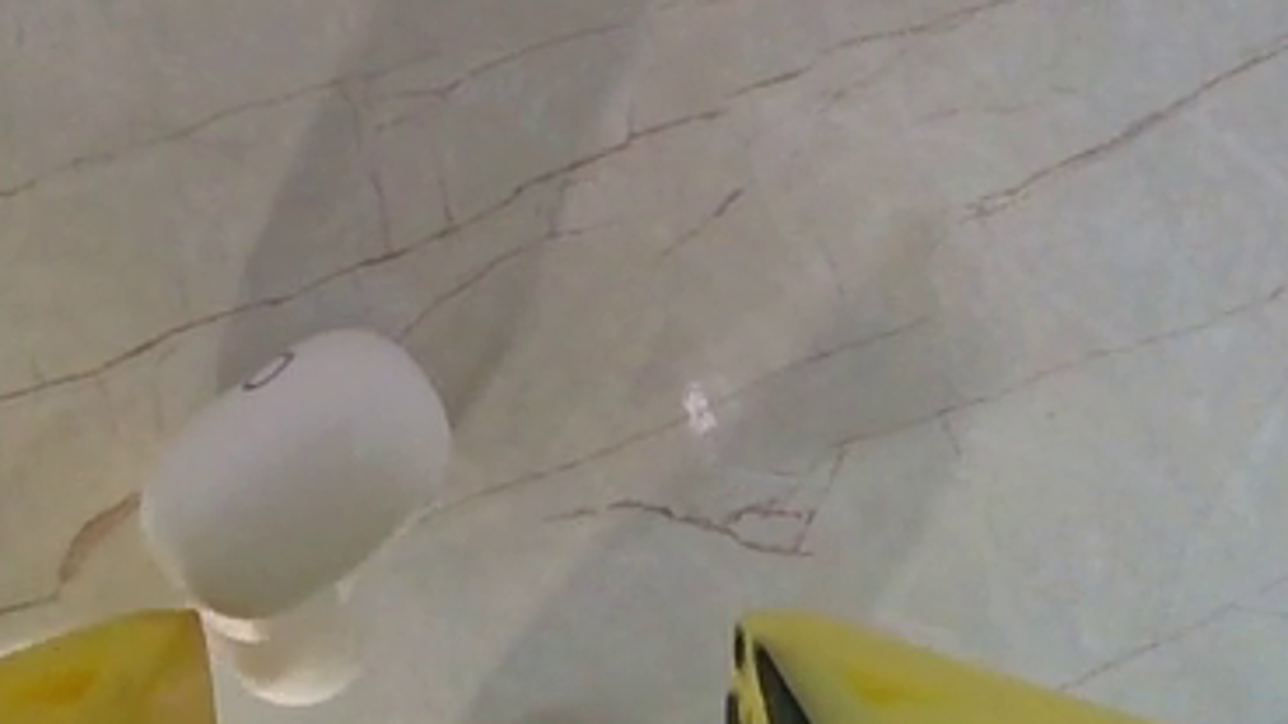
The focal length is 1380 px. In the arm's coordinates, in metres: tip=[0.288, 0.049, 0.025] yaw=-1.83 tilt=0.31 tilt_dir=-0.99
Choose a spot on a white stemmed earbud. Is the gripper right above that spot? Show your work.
White stemmed earbud: at (292, 477)
Spot straight below the gripper: (430, 577)
Offset right in the picture ≈ -0.011 m
Offset up in the picture ≈ 0.015 m
Picture right, in the arm's axes = (cos(yaw), sin(yaw)) = (cos(-1.83), sin(-1.83)) = (-0.256, -0.967)
Picture up, in the arm's axes = (-sin(yaw), cos(yaw)) = (0.967, -0.256)
Move = offset right * picture right + offset up * picture up = -0.011 * (-0.256, -0.967) + 0.015 * (0.967, -0.256) = (0.017, 0.007) m
New position = tip + move = (0.288, 0.049) + (0.017, 0.007) = (0.305, 0.056) m
Length of the move = sqrt(0.017^2 + 0.007^2) = 0.018 m
Lined up (within 0.02 m)? 0.018 < 0.02, so yes
